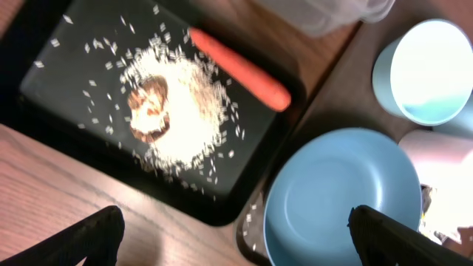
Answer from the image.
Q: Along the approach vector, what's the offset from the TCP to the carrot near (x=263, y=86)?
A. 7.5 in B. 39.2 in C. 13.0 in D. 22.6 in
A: A.
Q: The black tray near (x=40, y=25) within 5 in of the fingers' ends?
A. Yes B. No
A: B.
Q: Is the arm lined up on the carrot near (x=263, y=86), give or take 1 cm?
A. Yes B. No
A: B.
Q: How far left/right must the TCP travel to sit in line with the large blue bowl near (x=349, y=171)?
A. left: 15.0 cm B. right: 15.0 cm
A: B.
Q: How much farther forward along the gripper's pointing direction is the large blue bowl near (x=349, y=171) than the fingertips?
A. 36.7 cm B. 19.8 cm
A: B.
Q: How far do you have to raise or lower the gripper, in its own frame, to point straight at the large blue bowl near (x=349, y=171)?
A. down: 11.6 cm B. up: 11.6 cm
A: A.
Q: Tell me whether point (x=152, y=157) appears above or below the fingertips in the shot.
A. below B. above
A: B.
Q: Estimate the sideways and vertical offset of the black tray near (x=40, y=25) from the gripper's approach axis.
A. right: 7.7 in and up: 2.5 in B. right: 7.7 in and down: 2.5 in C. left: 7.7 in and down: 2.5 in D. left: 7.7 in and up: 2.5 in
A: D.
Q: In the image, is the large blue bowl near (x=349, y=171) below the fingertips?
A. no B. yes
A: A.
